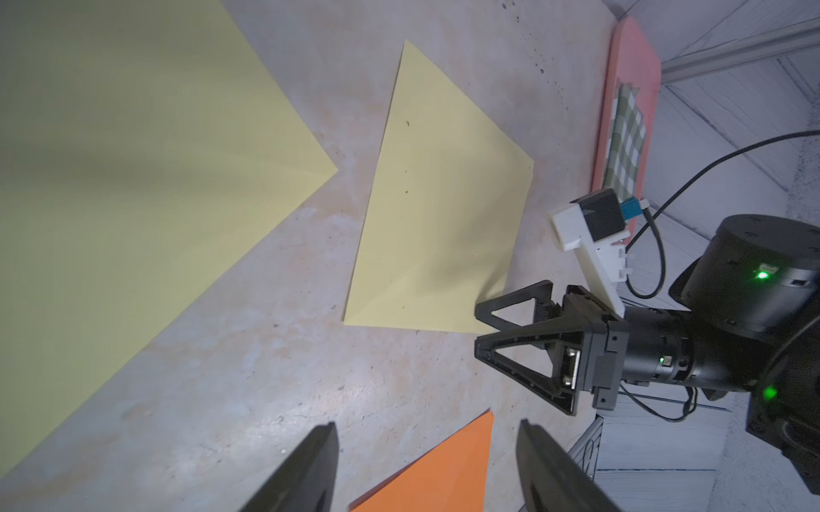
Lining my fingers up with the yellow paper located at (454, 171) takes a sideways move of 3 cm right.
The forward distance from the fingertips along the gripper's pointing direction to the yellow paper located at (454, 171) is 19 cm.
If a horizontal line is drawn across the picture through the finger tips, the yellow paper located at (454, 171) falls above it.
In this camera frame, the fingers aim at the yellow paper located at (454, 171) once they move up.
